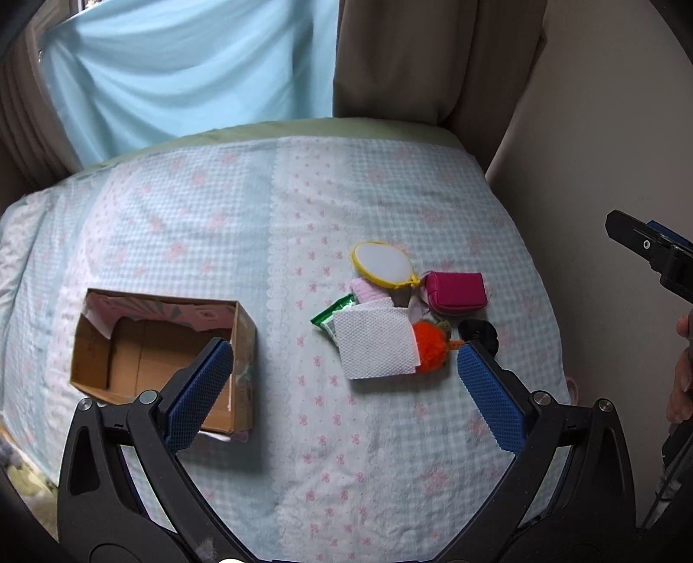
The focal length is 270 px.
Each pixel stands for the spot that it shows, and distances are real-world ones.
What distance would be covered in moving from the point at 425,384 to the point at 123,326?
0.541 metres

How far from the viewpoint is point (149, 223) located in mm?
487

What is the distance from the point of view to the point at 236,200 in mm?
527

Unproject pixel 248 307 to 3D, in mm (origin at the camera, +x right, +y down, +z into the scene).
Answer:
(-164, 70, 418)

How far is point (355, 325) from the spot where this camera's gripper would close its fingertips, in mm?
238

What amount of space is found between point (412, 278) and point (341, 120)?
1.773 feet

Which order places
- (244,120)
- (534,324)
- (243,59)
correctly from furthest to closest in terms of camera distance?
(244,120) → (243,59) → (534,324)

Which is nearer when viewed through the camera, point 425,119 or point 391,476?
point 391,476

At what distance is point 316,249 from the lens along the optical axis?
478 millimetres

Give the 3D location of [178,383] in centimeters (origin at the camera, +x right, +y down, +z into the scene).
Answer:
(-6.3, 4.4, 7.8)

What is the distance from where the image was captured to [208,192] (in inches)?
21.10

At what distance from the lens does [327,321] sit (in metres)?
0.384

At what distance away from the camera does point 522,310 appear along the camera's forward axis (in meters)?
0.429

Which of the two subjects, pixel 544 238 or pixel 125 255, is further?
pixel 544 238

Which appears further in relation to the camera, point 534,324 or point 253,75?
point 253,75

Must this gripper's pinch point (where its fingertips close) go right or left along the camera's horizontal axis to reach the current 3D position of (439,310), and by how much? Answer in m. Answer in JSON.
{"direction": "right", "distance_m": 0.146}

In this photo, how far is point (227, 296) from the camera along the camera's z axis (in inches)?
16.68

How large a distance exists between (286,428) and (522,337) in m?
0.429

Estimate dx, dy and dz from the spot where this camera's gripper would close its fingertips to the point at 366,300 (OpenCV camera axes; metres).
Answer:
(0.029, 0.017, 0.260)

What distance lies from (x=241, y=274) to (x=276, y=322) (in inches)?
4.38

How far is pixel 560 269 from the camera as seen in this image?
545 mm

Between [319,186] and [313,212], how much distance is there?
0.073 m

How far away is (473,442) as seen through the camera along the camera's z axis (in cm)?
31.0

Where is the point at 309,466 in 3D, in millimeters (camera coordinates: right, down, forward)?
(-53, 284, 296)

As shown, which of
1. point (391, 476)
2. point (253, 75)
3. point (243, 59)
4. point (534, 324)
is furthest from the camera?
point (253, 75)

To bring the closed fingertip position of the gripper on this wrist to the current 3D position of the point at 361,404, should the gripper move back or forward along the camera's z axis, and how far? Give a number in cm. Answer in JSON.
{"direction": "forward", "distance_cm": 21.9}

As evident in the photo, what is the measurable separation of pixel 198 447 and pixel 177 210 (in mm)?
482
